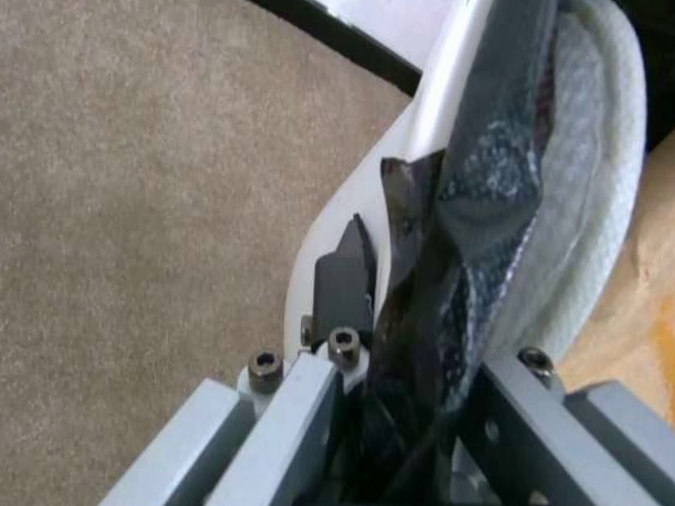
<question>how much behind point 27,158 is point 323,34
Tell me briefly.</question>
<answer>Point 323,34 sits deeper in the scene than point 27,158, by 0.317 meters.</answer>
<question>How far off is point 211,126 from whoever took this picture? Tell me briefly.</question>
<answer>From the lens, point 211,126 is about 0.522 meters away.</answer>
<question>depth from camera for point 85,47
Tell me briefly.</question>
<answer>Relative to the camera, point 85,47 sits at a depth of 0.440 meters.</answer>
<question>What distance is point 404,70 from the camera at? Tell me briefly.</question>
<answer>The estimated depth of point 404,70 from the camera is 0.809 meters.</answer>
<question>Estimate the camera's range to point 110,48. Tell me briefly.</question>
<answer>Point 110,48 lies at roughly 0.458 meters from the camera.</answer>
